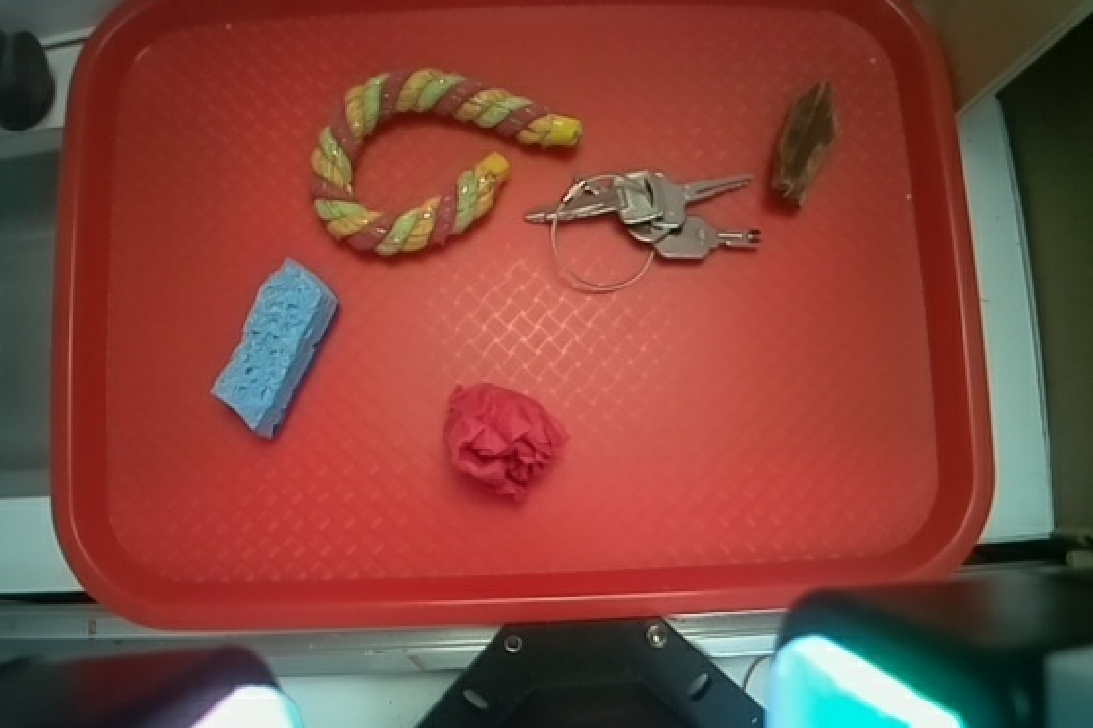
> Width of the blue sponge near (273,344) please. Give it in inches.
1.2 in
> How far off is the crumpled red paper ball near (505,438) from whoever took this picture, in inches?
9.8 in.
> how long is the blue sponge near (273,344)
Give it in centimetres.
Roughly 6.8 cm at its longest.
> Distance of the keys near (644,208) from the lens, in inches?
It's 11.4 in away.
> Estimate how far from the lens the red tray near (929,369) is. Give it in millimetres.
The red tray near (929,369) sits about 299 mm away.
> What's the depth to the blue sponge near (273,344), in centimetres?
The camera is 27.2 cm from the blue sponge near (273,344).
